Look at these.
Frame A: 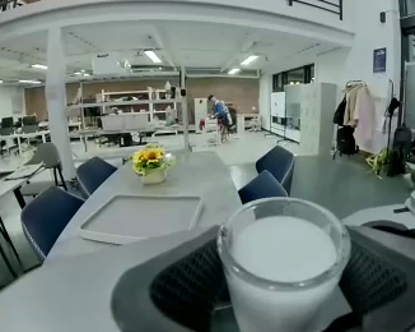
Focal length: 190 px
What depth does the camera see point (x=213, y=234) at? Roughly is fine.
Roughly 9 centimetres
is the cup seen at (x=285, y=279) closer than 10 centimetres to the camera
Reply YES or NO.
YES
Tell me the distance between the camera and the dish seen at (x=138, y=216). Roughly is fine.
Roughly 73 centimetres
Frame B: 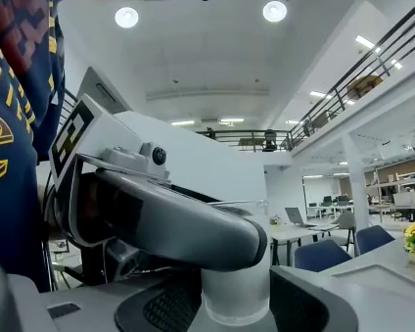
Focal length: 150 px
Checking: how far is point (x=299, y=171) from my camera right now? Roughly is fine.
Roughly 499 centimetres
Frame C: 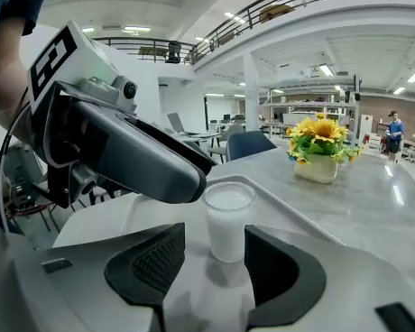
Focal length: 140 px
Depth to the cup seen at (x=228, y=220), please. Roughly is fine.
Roughly 11 centimetres
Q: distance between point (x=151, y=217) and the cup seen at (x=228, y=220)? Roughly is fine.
Roughly 15 centimetres
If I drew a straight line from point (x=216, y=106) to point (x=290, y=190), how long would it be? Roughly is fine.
Roughly 564 centimetres
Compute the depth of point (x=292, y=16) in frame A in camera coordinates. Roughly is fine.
Roughly 251 centimetres
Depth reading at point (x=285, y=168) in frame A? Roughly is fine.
Roughly 101 centimetres
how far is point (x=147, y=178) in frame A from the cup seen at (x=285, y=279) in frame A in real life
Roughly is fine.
Roughly 101 centimetres
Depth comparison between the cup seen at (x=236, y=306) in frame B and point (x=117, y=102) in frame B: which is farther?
Point (x=117, y=102) in frame B
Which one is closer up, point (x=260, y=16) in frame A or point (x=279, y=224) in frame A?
Point (x=279, y=224) in frame A
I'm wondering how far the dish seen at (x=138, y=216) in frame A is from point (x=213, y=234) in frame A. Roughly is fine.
Roughly 71 centimetres
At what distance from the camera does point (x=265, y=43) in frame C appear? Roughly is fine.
Roughly 197 centimetres
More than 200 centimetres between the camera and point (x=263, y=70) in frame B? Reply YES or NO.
YES
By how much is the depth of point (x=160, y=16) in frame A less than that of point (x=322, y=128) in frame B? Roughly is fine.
57 centimetres
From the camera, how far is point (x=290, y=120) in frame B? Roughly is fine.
Roughly 569 centimetres
